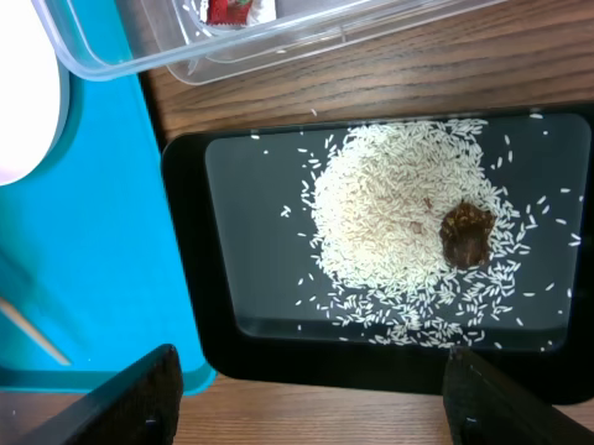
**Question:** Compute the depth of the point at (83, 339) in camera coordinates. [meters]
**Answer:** 0.392 m from the camera.

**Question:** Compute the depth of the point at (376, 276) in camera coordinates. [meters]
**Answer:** 0.288 m from the camera.

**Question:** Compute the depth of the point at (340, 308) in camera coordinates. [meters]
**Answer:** 0.306 m from the camera.

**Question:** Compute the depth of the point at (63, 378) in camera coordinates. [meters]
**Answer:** 0.412 m from the camera.

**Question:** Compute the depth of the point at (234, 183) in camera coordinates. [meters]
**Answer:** 0.293 m from the camera.

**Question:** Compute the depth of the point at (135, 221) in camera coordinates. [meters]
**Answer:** 0.328 m from the camera.

